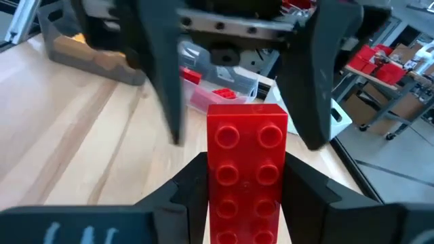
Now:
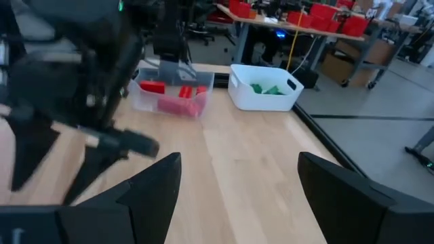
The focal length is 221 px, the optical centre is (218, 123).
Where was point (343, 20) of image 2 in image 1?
[380, 65]
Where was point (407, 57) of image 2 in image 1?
[430, 118]
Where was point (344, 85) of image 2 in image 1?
[363, 129]
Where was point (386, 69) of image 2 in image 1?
[409, 125]
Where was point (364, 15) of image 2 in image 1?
[402, 65]
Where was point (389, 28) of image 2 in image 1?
[425, 84]
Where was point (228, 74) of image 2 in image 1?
[269, 86]
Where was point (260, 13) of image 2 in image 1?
hidden
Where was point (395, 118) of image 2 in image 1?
[408, 177]
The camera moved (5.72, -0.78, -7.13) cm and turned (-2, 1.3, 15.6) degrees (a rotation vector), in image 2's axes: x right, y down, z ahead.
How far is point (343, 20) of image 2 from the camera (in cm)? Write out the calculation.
Same point in image 1: (380, 65)
Lens distortion: small
With the camera's turn undone = (380, 65) rotated by (2, -1.3, -15.6) degrees = (352, 17)
Parallax in x = 352 − 343 = 9 px, too small to triangulate
Depth ≈ 247.3 cm
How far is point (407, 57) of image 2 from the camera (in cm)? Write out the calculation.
Same point in image 1: (430, 118)
Lens distortion: small
With the camera's turn undone = (430, 118) rotated by (2, -1.3, -15.6) degrees = (412, 55)
Parallax in x = 412 − 407 = 5 px, too small to triangulate
Depth ≈ 485.4 cm
